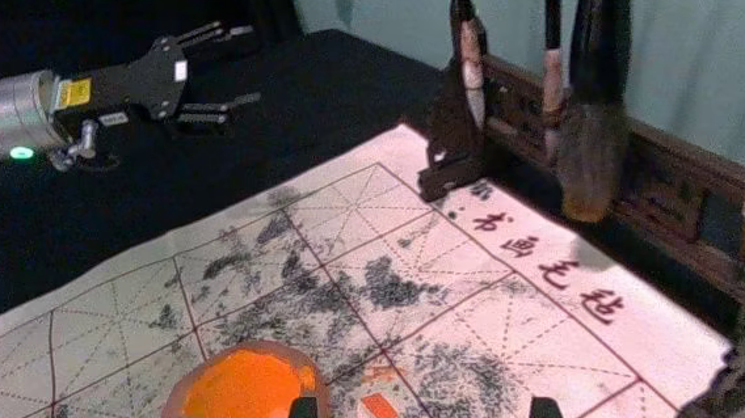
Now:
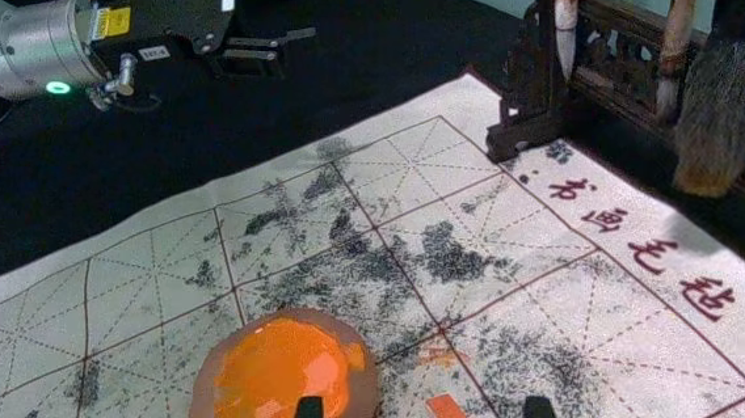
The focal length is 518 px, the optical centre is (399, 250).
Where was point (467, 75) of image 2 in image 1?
[401, 125]
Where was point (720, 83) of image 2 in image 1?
[580, 133]
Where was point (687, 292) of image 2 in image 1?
[586, 303]
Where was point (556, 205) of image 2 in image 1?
[480, 236]
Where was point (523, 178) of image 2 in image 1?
[452, 215]
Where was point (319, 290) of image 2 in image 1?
[274, 324]
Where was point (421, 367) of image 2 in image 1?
[366, 384]
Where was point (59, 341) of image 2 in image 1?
[26, 390]
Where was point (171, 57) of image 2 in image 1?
[129, 122]
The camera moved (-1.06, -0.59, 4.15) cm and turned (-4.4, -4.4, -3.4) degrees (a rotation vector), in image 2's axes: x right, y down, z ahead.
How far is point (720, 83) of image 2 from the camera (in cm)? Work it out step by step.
Match in image 1: (580, 133)
Lens distortion: small
Corrected for the turn = (580, 133) rotated by (4.4, 4.4, 3.4) degrees = (638, 99)
Shift in x = 638 - 720 = -82 px
Pixels from centre = 638 - 399 = 239 px
Depth = (focal length * move right - pixels from centre * move ahead) / shift = (518 * (-1.06) - 239 * 4.15) / (-82) = (-549.08 - 991.85) / (-82) = -1540.93 / (-82) = 18.8 cm
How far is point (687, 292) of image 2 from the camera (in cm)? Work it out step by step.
Match in image 1: (586, 303)
Lens distortion: small
Corrected for the turn = (586, 303) rotated by (4.4, 4.4, 3.4) degrees = (629, 277)
Shift in x = 629 - 687 = -58 px
Pixels from centre = 629 - 399 = 230 px
Depth = (focal length * move right - pixels from centre * move ahead) / shift = (518 * (-1.06) - 230 * 4.15) / (-58) = (-549.08 - 954.5) / (-58) = -1503.58 / (-58) = 25.9 cm
